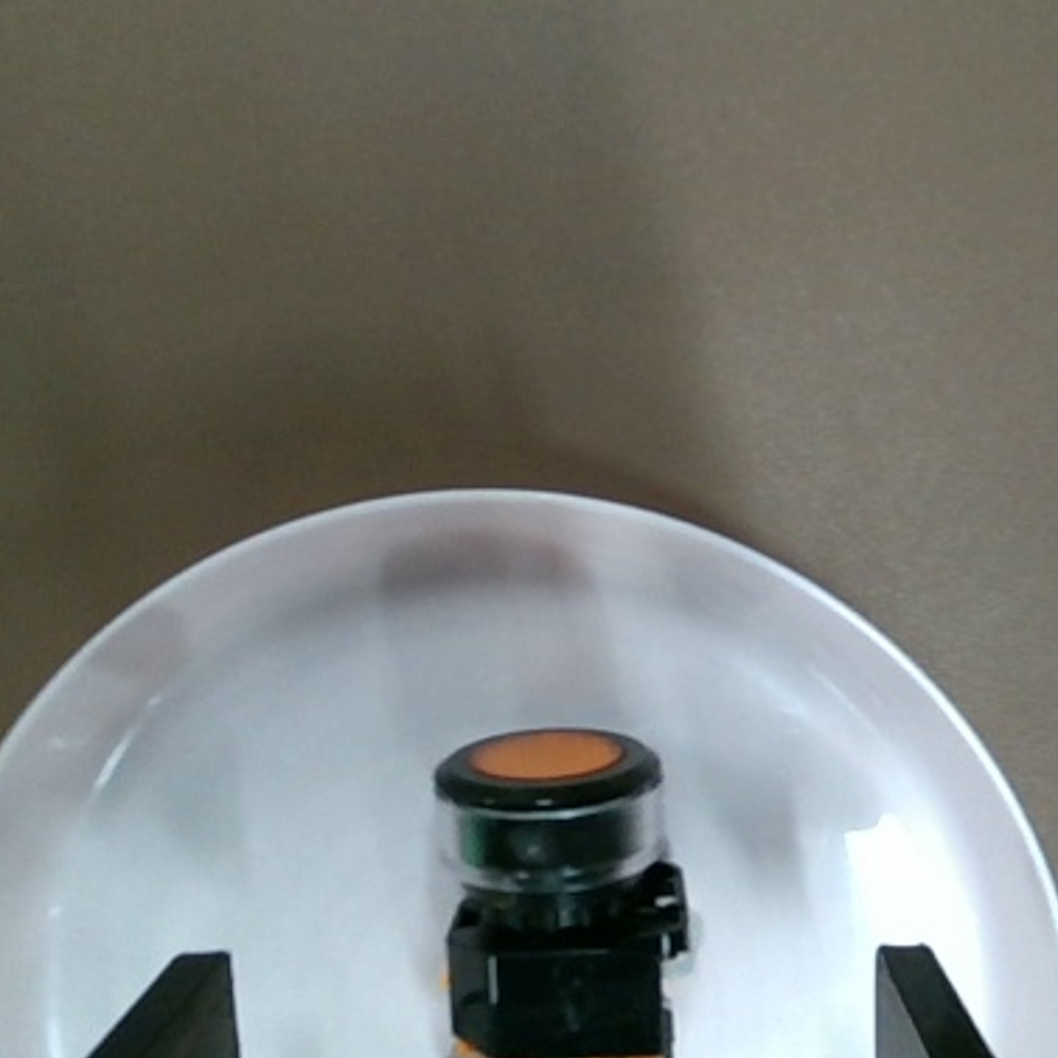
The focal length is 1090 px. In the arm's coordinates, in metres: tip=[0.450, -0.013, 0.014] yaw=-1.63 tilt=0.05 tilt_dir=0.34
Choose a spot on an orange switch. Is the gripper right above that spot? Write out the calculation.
Orange switch: at (545, 975)
Going straight down, the gripper lands at: (555, 966)
Offset right in the picture: about 0.000 m
Offset up in the picture: about 0.002 m
Picture right, in the arm's axes = (cos(yaw), sin(yaw)) = (cos(-1.63), sin(-1.63)) = (-0.059, -0.998)
Picture up, in the arm's axes = (-sin(yaw), cos(yaw)) = (0.998, -0.059)
Move = offset right * picture right + offset up * picture up = 0.000 * (-0.059, -0.998) + 0.002 * (0.998, -0.059) = (0.002, 0.000) m
Target = tip + move = (0.450, -0.013) + (0.002, 0.000) = (0.452, -0.013) m
Distance to move = sqrt(0.002^2 + 0.000^2) = 0.002 m
Lined up (within 0.02 m)? 0.002 < 0.02, so yes
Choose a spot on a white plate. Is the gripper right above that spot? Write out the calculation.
White plate: at (144, 767)
Going straight down, the gripper lands at: (555, 966)
Offset right in the picture: about -0.069 m
Offset up in the picture: about 0.027 m
Picture right, in the arm's axes = (cos(yaw), sin(yaw)) = (cos(-1.63), sin(-1.63)) = (-0.059, -0.998)
Picture up, in the arm's axes = (-sin(yaw), cos(yaw)) = (0.998, -0.059)
Move = offset right * picture right + offset up * picture up = -0.069 * (-0.059, -0.998) + 0.027 * (0.998, -0.059) = (0.031, 0.067) m
Target = tip + move = (0.450, -0.013) + (0.031, 0.067) = (0.481, 0.054) m
Distance to move = sqrt(0.031^2 + 0.067^2) = 0.074 m
Lined up (within 0.02 m)? 0.074 >= 0.02, so no
